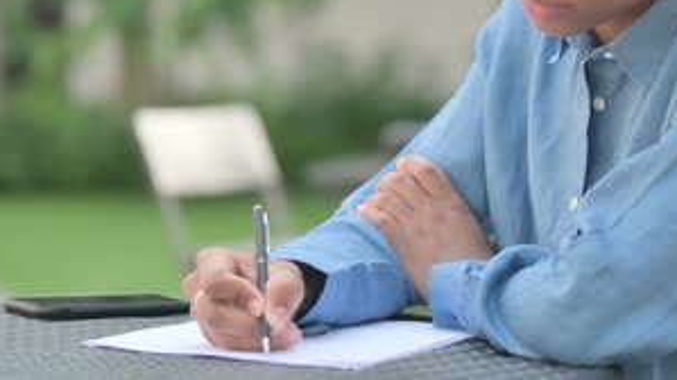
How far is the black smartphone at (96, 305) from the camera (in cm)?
262.5
